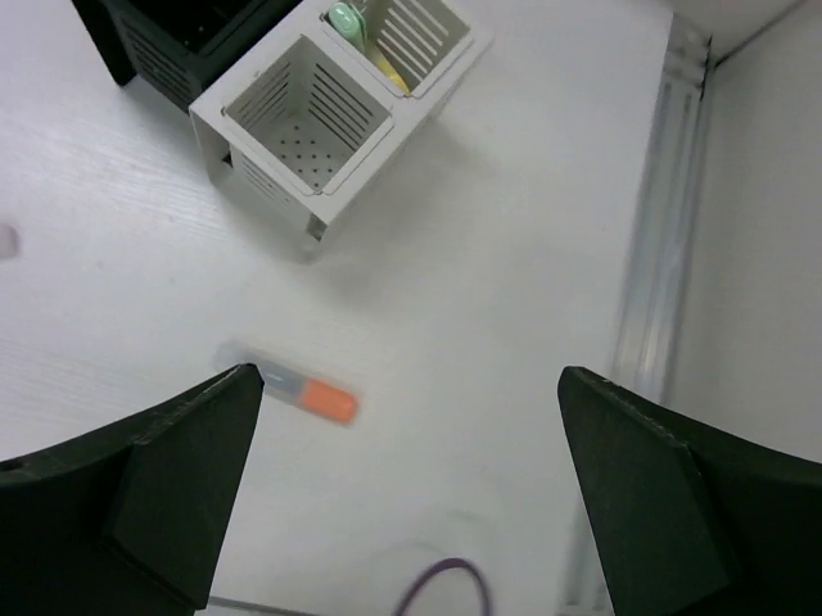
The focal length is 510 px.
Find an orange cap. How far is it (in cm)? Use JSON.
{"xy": [321, 398], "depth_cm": 39.7}
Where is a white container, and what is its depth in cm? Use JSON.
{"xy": [303, 121], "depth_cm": 40.2}
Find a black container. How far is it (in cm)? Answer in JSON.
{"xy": [123, 31], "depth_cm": 30.5}
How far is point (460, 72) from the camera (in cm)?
32.8
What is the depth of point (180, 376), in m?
0.38
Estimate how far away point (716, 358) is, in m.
0.52
